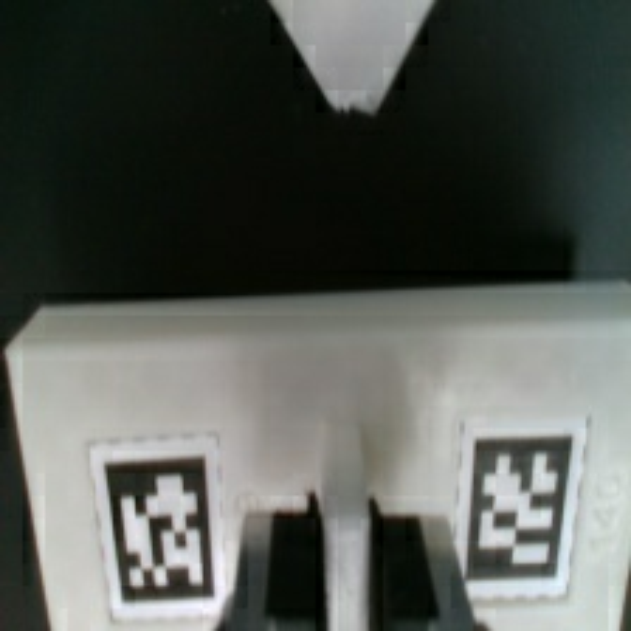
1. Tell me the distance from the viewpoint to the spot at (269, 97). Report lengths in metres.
0.103
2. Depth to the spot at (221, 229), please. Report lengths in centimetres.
10.9
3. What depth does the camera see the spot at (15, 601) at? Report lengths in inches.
5.1
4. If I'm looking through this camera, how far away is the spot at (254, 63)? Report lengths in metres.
0.101
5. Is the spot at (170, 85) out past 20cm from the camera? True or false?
false
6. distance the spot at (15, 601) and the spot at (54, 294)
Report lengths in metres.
0.058
